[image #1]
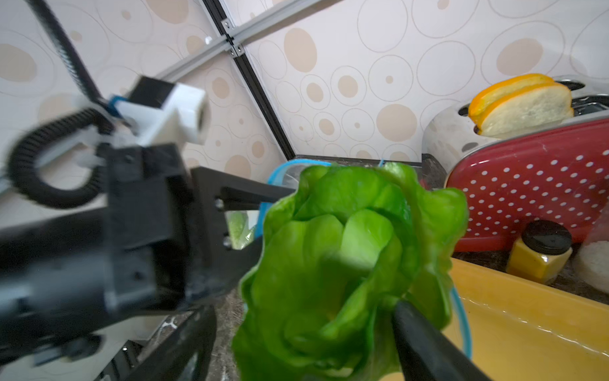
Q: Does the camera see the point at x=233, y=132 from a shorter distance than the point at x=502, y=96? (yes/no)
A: no
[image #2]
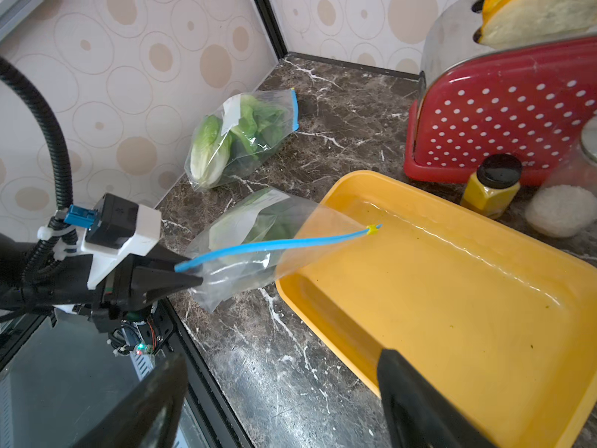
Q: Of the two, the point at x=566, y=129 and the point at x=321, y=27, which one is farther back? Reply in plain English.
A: From the camera's viewpoint, the farther of the point at x=566, y=129 and the point at x=321, y=27 is the point at x=321, y=27.
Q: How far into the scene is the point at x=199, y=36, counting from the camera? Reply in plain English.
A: The point at x=199, y=36 sits 659 mm from the camera.
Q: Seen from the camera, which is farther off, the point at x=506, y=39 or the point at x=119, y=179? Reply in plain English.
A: Of the point at x=506, y=39 and the point at x=119, y=179, the more distant from the viewpoint is the point at x=119, y=179.
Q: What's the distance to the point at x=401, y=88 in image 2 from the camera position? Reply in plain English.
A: The range from the camera to the point at x=401, y=88 in image 2 is 581 mm.
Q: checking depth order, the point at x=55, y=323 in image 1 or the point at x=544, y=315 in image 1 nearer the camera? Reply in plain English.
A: Between the point at x=544, y=315 in image 1 and the point at x=55, y=323 in image 1, the nearer to the camera turns out to be the point at x=55, y=323 in image 1.
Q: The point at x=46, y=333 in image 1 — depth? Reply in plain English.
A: Relative to the camera, the point at x=46, y=333 in image 1 sits at a depth of 88 mm.
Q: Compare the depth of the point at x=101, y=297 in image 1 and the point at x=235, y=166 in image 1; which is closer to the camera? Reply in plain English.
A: Of the point at x=101, y=297 in image 1 and the point at x=235, y=166 in image 1, the shallower in depth is the point at x=101, y=297 in image 1.
